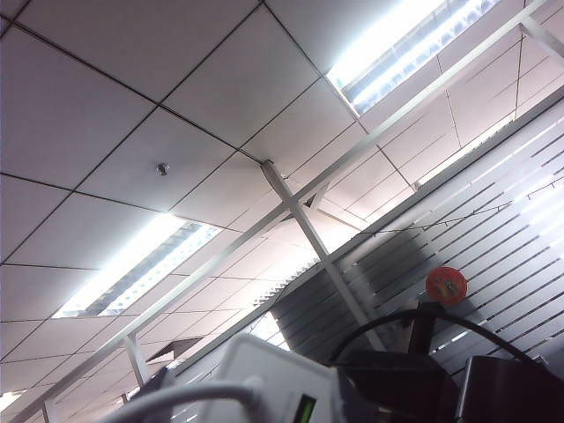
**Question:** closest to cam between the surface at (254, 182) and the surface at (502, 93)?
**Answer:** the surface at (254, 182)

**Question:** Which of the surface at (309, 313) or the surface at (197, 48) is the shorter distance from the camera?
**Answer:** the surface at (197, 48)

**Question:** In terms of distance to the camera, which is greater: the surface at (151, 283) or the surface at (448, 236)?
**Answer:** the surface at (151, 283)

